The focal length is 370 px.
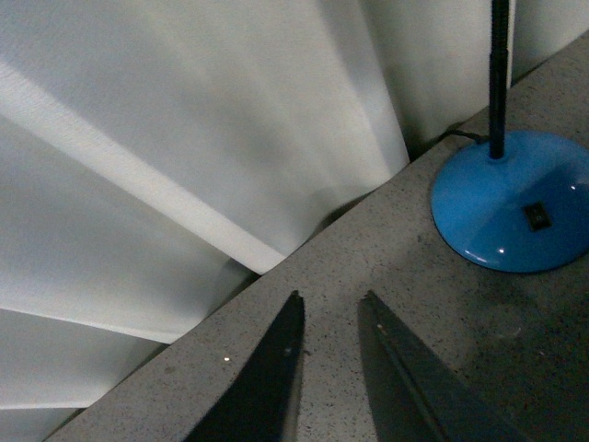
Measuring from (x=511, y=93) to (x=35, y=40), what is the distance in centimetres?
41.4

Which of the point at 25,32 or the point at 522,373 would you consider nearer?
the point at 25,32

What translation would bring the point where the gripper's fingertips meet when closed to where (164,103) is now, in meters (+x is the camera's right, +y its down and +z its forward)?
(-0.094, -0.102, 0.139)

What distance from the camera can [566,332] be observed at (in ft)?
0.894

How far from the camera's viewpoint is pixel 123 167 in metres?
0.241

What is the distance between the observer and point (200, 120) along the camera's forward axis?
0.265 m

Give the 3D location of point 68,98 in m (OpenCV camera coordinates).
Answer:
(-0.121, -0.069, 0.195)

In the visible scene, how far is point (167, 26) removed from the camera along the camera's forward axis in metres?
0.219

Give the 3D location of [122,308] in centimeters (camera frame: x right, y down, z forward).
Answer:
(-16.3, 7.9, 34.9)

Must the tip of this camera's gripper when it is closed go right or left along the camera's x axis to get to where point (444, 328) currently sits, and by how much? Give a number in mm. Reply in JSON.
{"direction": "right", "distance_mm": 119}

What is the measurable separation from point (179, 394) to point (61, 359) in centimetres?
13.1

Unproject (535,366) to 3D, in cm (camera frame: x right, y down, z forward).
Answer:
(18.0, 10.5, 27.1)

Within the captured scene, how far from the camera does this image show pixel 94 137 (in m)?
0.216

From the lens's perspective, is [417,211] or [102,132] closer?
[102,132]

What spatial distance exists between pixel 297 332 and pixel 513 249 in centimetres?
28.7

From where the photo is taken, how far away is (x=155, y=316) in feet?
1.250

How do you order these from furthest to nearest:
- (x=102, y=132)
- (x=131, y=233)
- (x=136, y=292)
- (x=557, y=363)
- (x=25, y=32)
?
(x=136, y=292) > (x=131, y=233) > (x=557, y=363) > (x=102, y=132) > (x=25, y=32)

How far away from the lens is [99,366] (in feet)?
1.414

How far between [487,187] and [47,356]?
461mm

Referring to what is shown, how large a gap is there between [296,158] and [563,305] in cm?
25.0

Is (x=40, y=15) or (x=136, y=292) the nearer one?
(x=40, y=15)

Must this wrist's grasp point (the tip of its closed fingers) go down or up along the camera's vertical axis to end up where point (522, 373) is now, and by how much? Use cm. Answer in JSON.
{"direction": "down", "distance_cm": 8.9}

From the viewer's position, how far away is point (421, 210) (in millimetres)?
369

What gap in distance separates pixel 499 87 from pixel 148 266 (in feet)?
1.069

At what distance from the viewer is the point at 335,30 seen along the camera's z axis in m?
0.244

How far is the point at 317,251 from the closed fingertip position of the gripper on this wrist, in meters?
0.299

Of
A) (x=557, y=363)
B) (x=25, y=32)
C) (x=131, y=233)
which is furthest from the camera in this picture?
(x=131, y=233)
